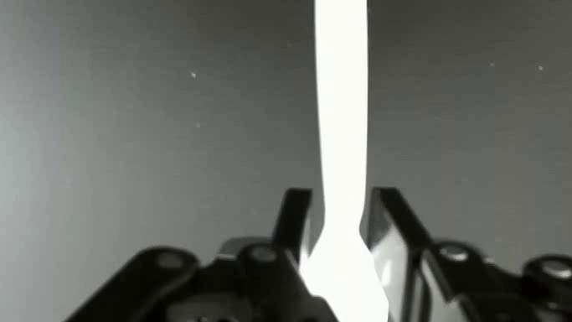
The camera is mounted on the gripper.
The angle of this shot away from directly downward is 42 degrees.
